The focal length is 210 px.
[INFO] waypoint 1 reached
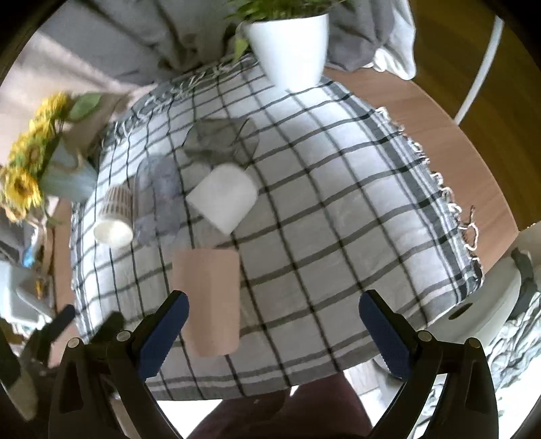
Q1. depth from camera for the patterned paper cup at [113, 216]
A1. 0.238 m.

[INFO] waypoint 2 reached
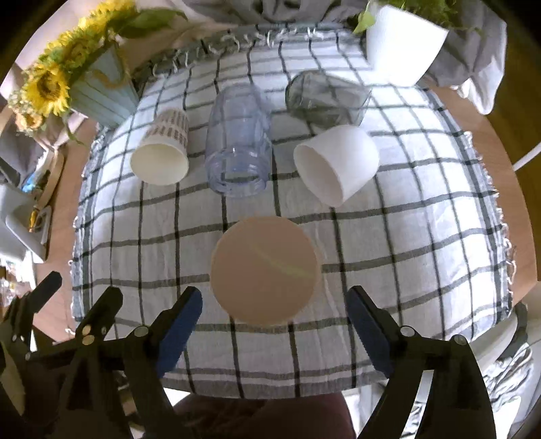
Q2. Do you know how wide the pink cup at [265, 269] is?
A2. 0.056 m.

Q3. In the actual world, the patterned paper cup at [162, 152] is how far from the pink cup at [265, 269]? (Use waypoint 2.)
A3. 0.179 m.

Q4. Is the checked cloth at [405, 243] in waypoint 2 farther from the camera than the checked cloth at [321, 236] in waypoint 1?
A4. No.

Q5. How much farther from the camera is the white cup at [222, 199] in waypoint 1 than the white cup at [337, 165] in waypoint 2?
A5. 0.056 m.

